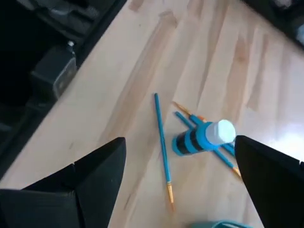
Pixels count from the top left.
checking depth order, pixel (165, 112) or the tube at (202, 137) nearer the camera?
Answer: the tube at (202, 137)
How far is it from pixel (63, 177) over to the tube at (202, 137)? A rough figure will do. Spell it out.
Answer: nineteen centimetres
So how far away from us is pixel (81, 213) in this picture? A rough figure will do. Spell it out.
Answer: six centimetres
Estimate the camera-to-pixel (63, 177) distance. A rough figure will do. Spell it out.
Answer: seven centimetres
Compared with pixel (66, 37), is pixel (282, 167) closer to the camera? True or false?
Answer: true
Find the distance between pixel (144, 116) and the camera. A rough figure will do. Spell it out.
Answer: thirty centimetres
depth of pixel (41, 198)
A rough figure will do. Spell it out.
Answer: five centimetres
